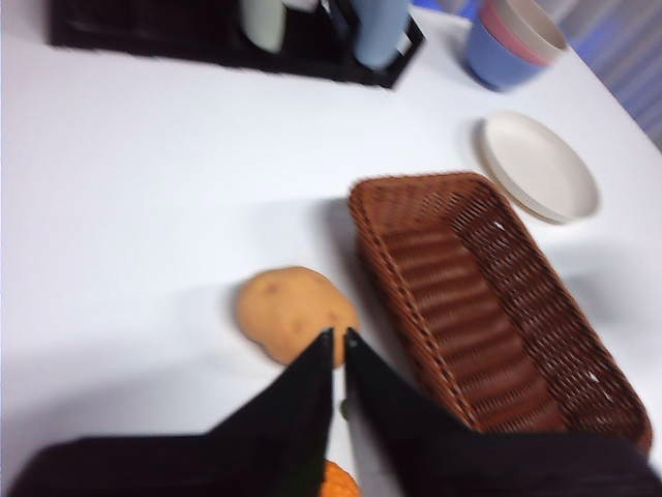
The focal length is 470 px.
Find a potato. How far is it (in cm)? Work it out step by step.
Pixel: (295, 315)
Edge pixels: (233, 313), (357, 318)
Apparent size = √((357 - 233)² + (318 - 313)²) = 124 px
Physical size ≈ 8.9 cm
Distance = focal length · physical size / apparent size = 470 · 8.9 / 124 = 33.7 cm
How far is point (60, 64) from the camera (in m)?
0.419
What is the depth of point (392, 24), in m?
0.513
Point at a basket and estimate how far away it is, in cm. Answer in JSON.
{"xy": [486, 311], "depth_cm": 45.8}
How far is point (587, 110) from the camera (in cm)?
91.6
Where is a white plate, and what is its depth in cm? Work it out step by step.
Pixel: (539, 167)
Edge pixels: (485, 118), (583, 217)
Apparent size = √((583 - 485)² + (217 - 118)²) = 139 px
Physical size ≈ 19.2 cm
Distance = focal length · physical size / apparent size = 470 · 19.2 / 139 = 64.9 cm
